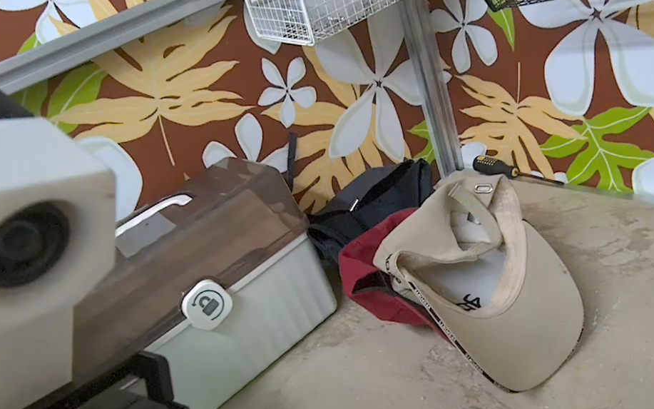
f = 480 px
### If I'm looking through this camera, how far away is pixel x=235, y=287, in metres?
It's 0.586 m away.

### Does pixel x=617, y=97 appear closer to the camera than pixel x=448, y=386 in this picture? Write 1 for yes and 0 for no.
0

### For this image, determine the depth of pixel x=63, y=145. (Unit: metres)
Pixel x=63, y=145 sits about 0.103 m away.

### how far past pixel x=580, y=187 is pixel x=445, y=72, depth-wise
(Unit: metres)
Close to 0.175 m.

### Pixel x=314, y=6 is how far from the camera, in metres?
I'd estimate 0.616 m.

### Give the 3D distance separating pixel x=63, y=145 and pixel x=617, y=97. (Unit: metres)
It's about 0.710 m.

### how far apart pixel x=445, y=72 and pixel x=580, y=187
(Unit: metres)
approx 0.315 m

